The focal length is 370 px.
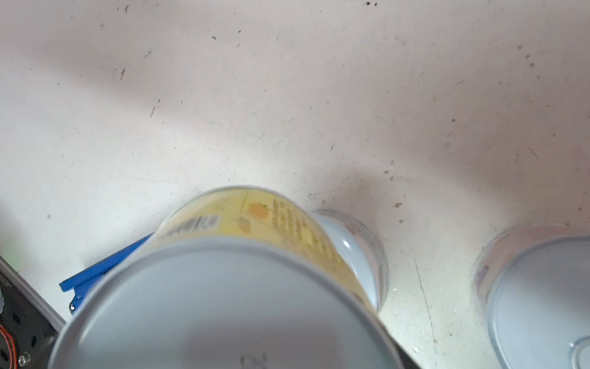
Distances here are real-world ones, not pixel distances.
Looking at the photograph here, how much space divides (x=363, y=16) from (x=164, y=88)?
0.577ft

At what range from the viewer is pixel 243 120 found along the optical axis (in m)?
0.29

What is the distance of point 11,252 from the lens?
1.223 ft

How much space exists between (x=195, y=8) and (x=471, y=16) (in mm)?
211

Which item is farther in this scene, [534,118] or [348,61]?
[348,61]

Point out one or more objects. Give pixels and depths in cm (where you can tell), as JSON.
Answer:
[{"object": "yellow can", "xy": [230, 362], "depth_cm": 7.5}, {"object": "blue stapler", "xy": [93, 271]}]

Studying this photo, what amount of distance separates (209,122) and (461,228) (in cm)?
19.0

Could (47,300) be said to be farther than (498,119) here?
Yes

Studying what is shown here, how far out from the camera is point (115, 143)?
33.0 centimetres

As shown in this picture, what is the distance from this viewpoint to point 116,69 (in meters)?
0.33

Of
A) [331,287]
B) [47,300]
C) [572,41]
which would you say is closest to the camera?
[331,287]

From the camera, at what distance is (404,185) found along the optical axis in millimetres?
254

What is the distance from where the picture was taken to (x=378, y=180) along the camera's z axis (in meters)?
0.26

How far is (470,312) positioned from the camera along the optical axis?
24.2 centimetres

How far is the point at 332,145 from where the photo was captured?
26.8 centimetres

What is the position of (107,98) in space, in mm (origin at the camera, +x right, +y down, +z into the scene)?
(-189, -80, 337)

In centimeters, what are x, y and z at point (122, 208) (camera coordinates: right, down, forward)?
(-16.3, 2.2, 32.5)

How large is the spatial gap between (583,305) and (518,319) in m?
0.02
